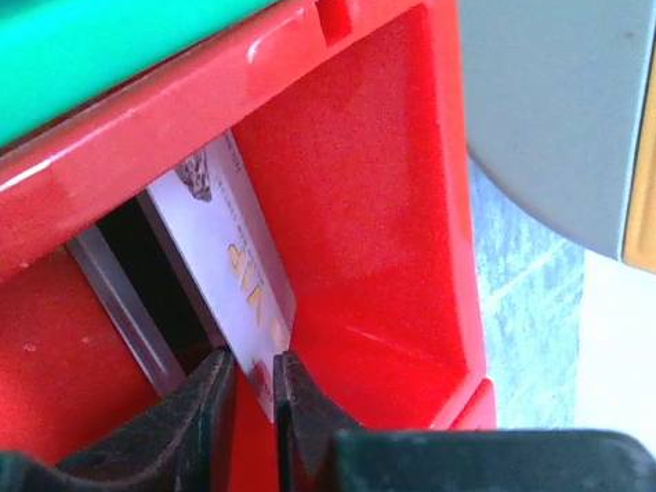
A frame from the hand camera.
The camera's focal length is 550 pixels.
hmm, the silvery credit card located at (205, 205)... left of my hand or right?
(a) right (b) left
b
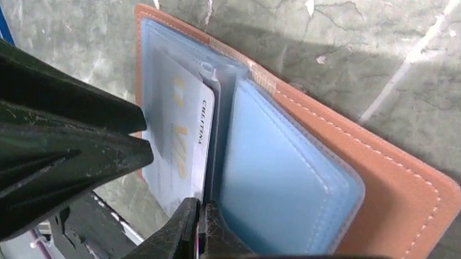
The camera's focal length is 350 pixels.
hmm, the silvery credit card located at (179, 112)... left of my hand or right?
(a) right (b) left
b
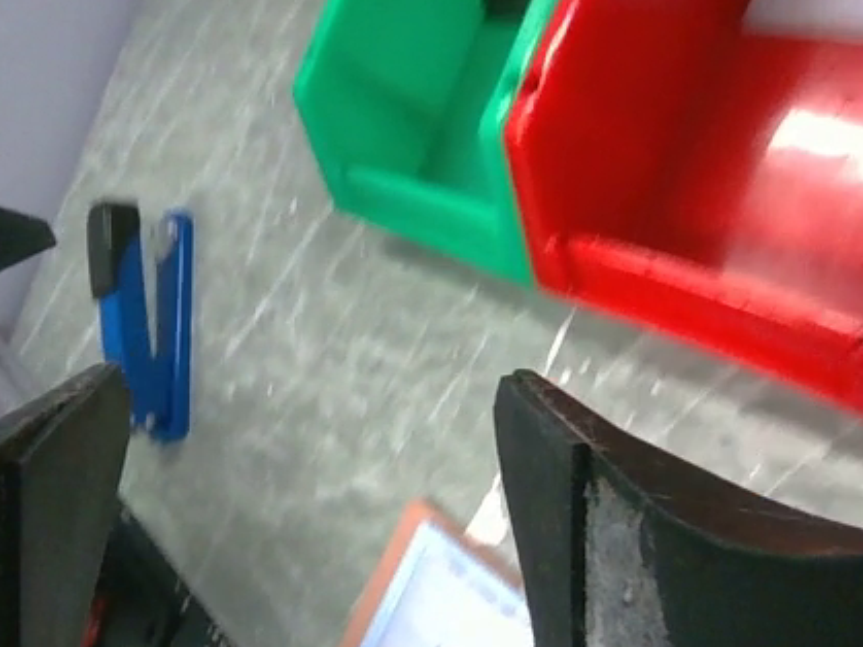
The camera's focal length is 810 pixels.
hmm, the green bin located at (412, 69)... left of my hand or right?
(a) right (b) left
a
